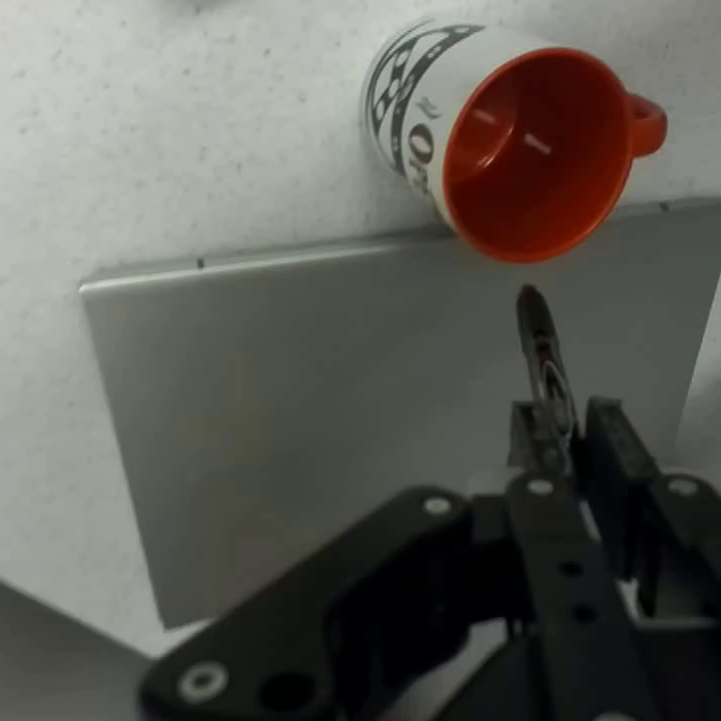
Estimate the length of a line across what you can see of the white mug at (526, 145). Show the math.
Physical span: about 11.8 cm
Edge pixels: (395, 39), (609, 213)
Apparent span = sqrt((609 - 395)^2 + (213 - 39)^2) = 276 px
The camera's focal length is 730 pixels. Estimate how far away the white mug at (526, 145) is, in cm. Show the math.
Depth = focal length * physical span / apparent span = 730 * 11.8 / 276 = 31.2 cm
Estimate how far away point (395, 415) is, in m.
0.414
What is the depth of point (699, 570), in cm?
10.1
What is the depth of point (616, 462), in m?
0.141
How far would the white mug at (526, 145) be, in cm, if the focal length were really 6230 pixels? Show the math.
Depth = focal length * physical span / apparent span = 6230 * 11.8 / 276 = 266.4 cm
